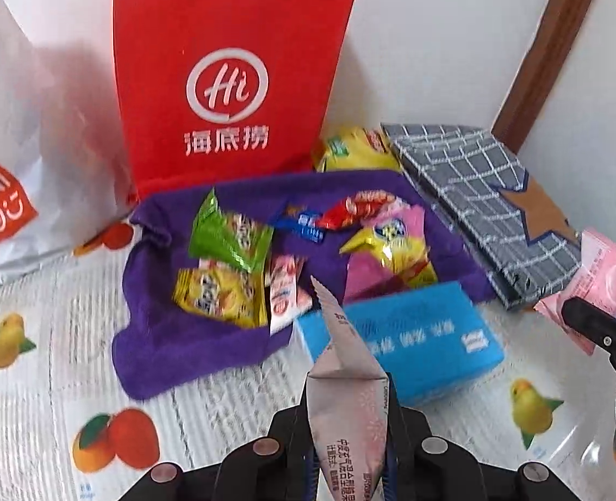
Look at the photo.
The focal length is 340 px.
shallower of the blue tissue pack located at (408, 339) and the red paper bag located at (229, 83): blue tissue pack
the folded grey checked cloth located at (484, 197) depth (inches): 18.1
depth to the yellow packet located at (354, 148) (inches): 18.2
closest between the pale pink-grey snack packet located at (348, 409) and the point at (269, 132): pale pink-grey snack packet located at (348, 409)
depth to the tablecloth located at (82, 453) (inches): 7.3
